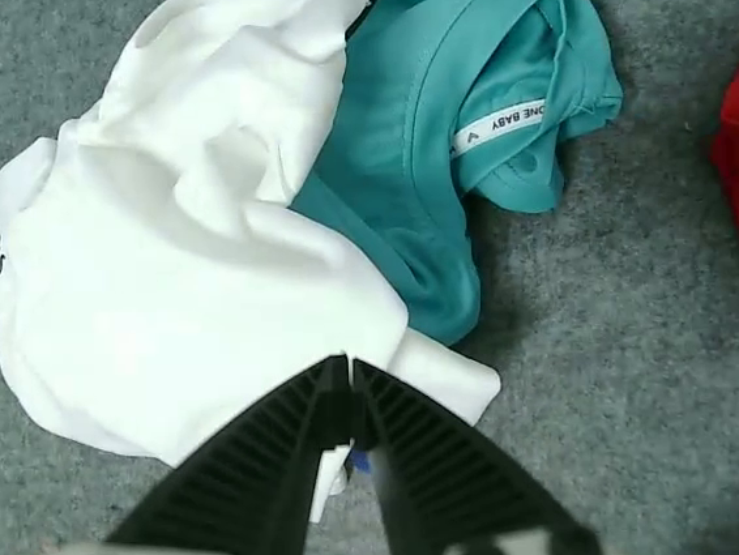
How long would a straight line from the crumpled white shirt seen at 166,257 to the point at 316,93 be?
2.8 inches

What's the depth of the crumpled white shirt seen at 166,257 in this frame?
7.4 inches

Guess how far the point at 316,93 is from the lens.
7.6 inches

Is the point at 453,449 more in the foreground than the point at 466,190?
yes

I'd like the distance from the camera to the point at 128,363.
8.6 inches

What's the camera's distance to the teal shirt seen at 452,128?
9.8 inches

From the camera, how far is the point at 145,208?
7.8 inches

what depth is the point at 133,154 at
8.6 inches

